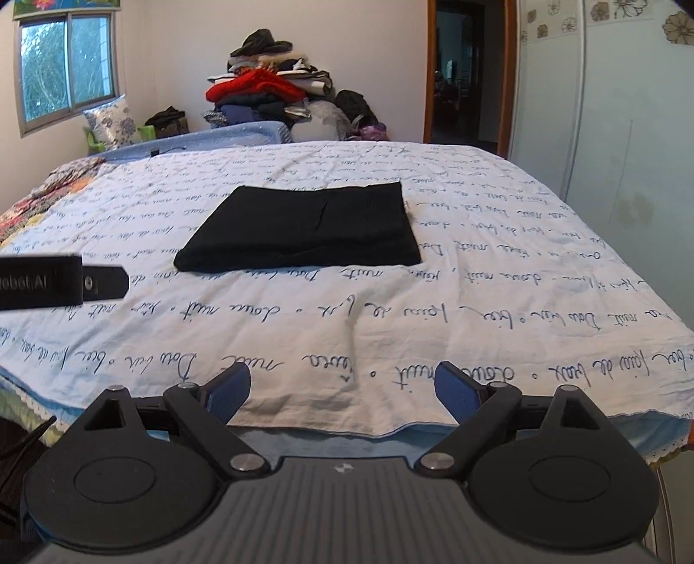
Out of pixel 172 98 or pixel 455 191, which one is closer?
pixel 455 191

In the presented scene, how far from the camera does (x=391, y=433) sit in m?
0.18

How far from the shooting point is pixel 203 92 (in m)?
2.39

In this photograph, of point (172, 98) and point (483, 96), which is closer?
point (172, 98)

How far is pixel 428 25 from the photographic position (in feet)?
6.28

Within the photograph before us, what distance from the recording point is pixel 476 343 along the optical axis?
235 mm

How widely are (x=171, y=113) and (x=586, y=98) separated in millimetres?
3176

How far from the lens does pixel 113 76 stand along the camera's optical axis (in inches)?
73.43

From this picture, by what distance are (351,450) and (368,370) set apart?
0.06m

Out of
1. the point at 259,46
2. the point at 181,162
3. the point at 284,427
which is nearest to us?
the point at 284,427

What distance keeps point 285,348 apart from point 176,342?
0.307 ft

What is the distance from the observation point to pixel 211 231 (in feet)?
1.22

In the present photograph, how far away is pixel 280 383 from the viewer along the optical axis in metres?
0.20

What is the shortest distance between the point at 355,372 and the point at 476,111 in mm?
4311

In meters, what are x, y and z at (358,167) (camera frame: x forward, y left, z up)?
(0.644, -0.027, 0.257)

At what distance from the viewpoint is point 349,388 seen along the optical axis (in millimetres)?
204

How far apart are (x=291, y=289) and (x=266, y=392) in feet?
0.40

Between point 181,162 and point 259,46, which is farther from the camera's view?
point 259,46

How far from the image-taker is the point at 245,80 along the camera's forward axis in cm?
176.0

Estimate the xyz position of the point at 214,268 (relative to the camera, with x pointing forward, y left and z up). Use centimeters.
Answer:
(33.3, 14.2, 2.4)

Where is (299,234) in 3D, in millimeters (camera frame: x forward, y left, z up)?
(349, 50, 62)

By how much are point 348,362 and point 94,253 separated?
0.45 meters

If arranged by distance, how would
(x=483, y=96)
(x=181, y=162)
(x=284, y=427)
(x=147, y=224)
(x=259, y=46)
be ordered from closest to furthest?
(x=284, y=427) < (x=147, y=224) < (x=181, y=162) < (x=259, y=46) < (x=483, y=96)
